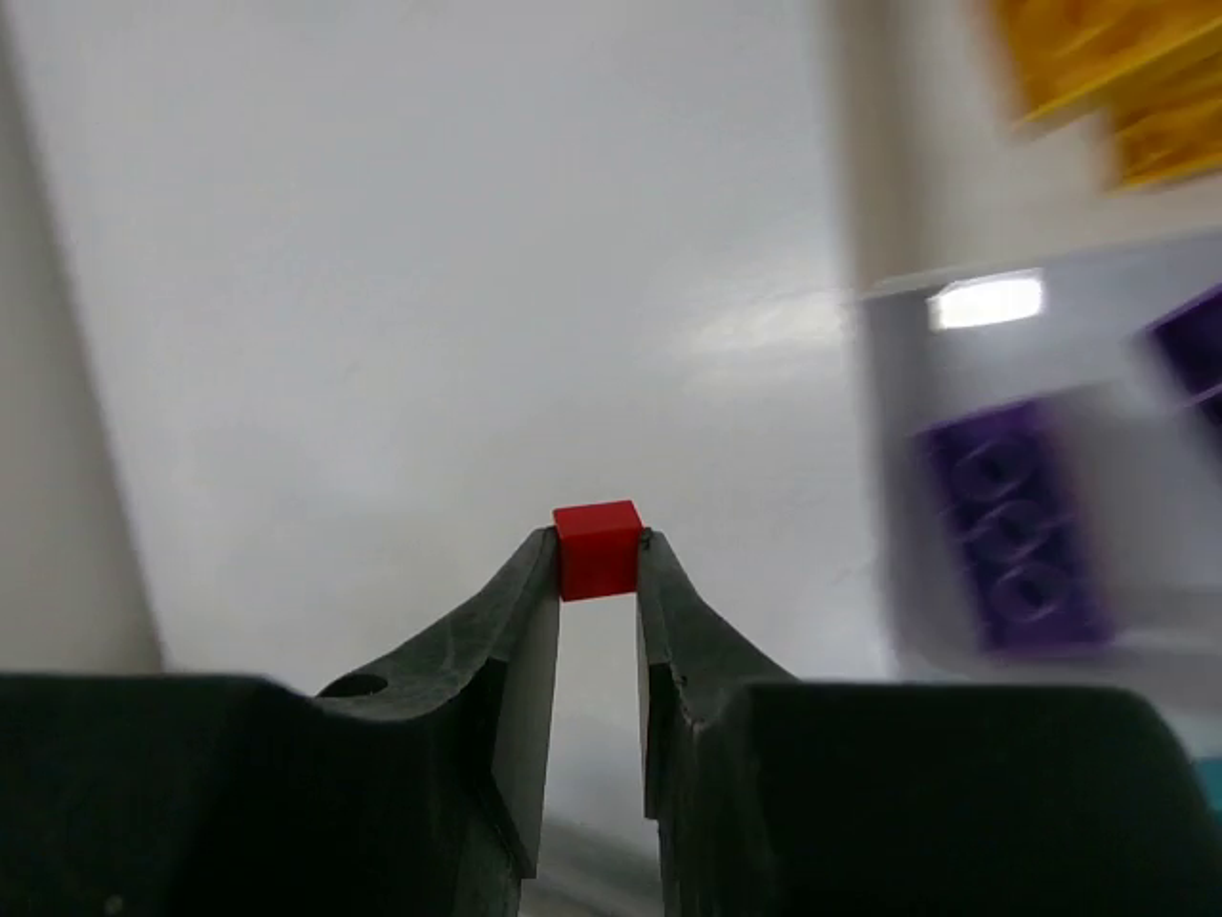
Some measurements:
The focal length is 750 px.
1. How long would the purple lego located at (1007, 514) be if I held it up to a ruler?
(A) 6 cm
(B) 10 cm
(A) 6 cm
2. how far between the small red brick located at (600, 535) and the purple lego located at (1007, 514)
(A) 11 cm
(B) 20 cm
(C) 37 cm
(A) 11 cm
